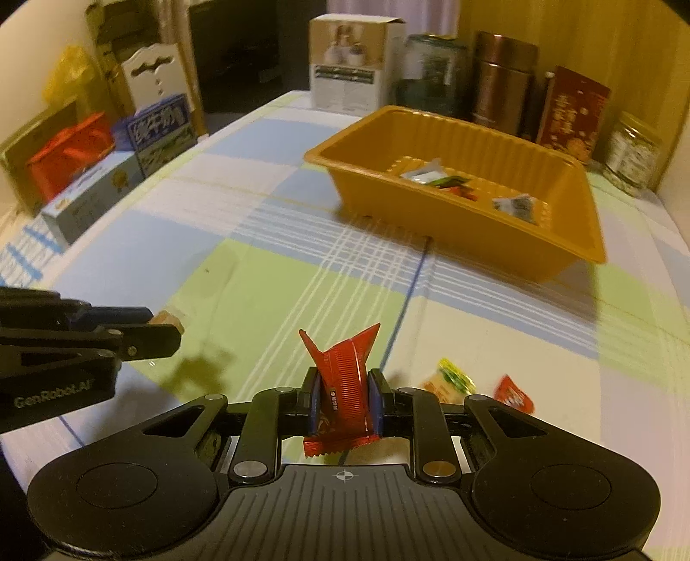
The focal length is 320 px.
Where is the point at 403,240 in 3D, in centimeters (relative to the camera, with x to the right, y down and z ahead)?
(5.3, -5.4, 29.3)

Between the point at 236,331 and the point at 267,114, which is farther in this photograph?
the point at 267,114

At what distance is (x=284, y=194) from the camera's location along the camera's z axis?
33.7cm

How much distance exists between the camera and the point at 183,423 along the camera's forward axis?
74mm

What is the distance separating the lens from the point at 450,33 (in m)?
0.425

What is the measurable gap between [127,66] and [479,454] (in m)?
1.495

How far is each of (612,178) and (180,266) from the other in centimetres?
67.9

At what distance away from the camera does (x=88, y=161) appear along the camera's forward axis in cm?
70.5

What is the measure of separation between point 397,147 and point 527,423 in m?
0.404

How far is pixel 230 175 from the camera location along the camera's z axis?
1.209 feet

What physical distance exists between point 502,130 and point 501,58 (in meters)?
0.129

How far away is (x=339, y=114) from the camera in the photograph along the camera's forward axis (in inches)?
19.99

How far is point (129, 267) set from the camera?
0.265m

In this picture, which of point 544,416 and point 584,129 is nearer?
point 544,416

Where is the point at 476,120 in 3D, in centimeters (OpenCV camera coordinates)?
(22.1, -30.5, 45.9)

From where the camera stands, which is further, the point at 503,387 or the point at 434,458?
the point at 503,387

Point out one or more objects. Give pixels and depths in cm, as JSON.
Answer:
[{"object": "red wrapper", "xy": [343, 384], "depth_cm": 13.2}, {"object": "yellow-green packet", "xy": [449, 380], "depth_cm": 18.9}, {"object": "orange tray", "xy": [475, 225], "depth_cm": 24.0}]

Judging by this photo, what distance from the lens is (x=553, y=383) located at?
195 mm
